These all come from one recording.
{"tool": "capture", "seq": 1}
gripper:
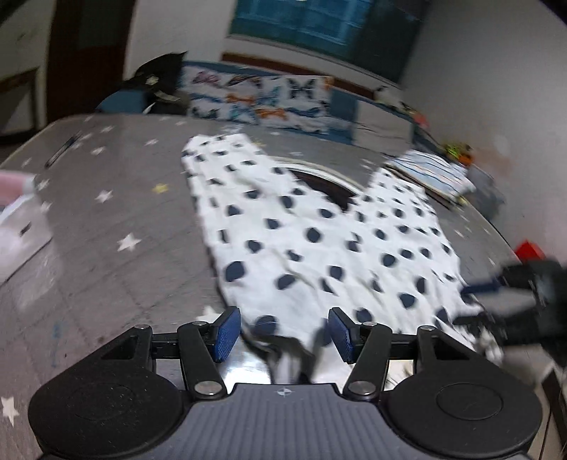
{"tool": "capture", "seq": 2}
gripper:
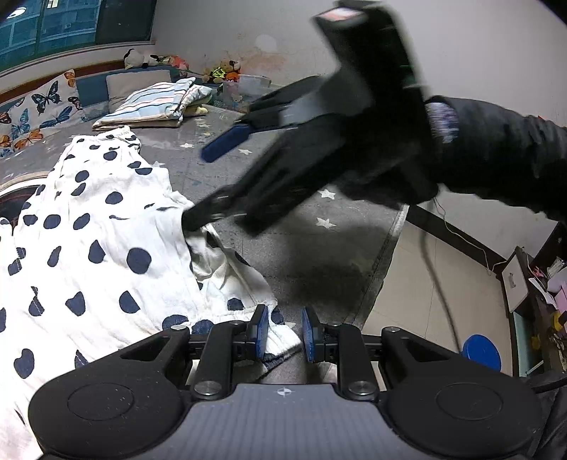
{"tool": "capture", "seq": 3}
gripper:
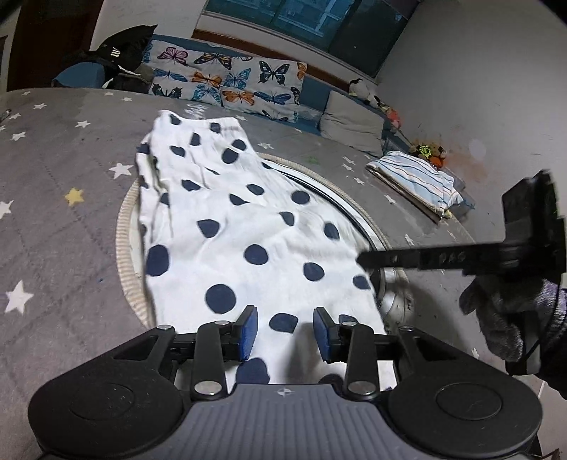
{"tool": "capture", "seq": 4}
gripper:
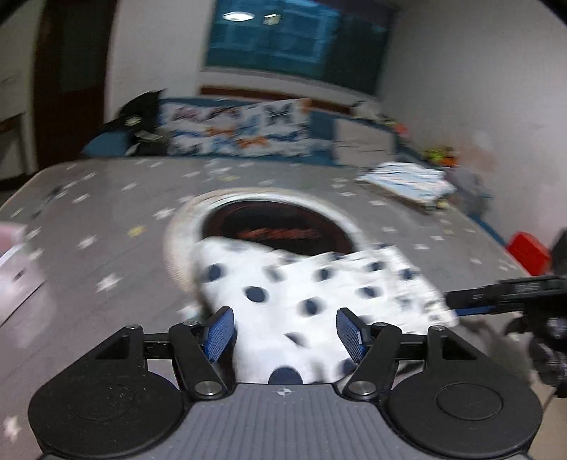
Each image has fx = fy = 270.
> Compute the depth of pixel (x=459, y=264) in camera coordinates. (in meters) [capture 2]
1.613
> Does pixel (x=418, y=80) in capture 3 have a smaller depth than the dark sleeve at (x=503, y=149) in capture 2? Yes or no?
no
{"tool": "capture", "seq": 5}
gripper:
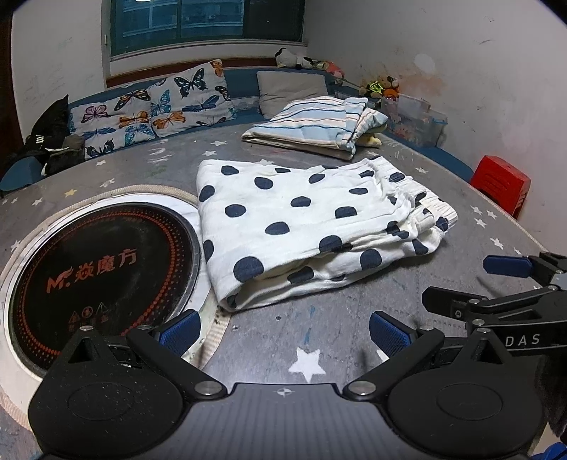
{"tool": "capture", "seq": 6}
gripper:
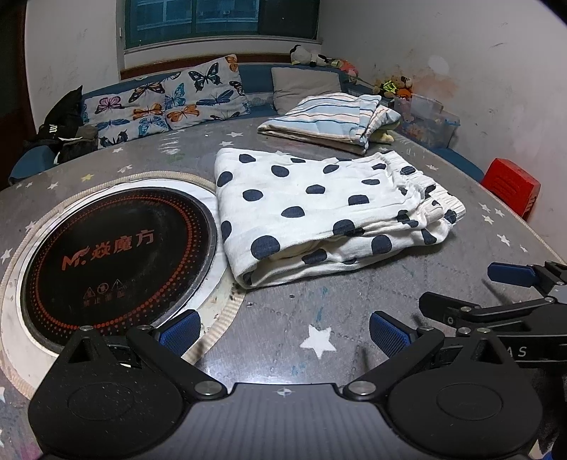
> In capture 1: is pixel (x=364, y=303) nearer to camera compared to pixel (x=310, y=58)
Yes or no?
yes
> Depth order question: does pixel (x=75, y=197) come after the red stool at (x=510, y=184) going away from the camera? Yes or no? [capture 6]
no
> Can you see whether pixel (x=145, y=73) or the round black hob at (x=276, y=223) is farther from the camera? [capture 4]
pixel (x=145, y=73)
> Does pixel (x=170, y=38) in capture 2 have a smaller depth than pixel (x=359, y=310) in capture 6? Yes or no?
no
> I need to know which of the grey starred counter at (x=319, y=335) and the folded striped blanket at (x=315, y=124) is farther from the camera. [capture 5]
folded striped blanket
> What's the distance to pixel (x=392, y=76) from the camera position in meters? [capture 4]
2.425
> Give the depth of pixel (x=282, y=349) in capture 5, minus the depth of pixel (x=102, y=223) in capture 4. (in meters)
-0.148
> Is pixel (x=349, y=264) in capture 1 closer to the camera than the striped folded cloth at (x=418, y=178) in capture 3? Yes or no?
yes
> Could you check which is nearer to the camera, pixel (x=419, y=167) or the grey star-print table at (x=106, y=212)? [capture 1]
grey star-print table at (x=106, y=212)
